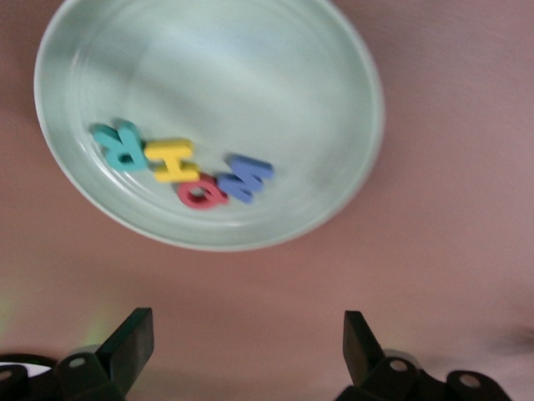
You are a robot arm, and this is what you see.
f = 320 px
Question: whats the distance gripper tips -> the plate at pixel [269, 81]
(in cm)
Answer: around 13.9cm

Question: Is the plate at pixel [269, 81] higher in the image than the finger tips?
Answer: yes

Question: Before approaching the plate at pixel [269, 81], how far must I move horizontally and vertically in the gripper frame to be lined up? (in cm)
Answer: right by 1.0cm, up by 13.2cm

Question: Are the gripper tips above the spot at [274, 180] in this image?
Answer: no

